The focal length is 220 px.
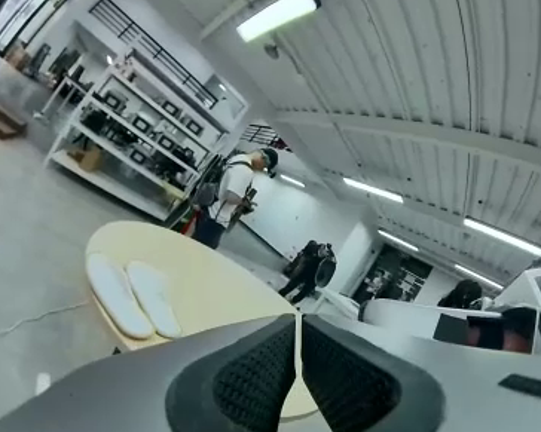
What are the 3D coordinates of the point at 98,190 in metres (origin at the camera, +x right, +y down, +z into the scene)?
(-2.443, -0.331, 2.837)

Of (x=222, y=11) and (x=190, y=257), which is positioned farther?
(x=222, y=11)

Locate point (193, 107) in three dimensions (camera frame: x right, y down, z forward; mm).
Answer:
(-1194, -1634, 3175)

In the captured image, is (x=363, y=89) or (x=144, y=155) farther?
(x=144, y=155)

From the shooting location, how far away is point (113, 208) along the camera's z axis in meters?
2.77

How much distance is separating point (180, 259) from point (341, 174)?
4895mm

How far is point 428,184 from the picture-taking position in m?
3.08

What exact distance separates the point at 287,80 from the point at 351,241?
3.85m

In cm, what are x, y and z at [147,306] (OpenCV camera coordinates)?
(-29.4, 21.6, 49.4)

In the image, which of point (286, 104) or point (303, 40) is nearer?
point (303, 40)

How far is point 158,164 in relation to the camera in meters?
3.37

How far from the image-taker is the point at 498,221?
2.43 metres

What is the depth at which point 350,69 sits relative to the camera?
6.955ft

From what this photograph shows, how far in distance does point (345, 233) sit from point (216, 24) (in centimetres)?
482.4

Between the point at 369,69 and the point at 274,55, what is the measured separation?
3.397 ft

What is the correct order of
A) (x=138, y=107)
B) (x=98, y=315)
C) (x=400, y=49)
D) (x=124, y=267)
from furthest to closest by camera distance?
1. (x=138, y=107)
2. (x=400, y=49)
3. (x=124, y=267)
4. (x=98, y=315)

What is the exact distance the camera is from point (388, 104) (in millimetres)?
2233

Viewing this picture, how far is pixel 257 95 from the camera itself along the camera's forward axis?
3856 millimetres

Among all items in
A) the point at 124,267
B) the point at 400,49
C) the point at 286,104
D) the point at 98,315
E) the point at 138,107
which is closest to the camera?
the point at 98,315

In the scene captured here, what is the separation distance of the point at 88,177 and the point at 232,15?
280.2 cm

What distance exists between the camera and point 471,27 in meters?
0.88

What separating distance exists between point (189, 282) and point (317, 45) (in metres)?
2.62

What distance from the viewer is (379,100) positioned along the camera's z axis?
226.2cm
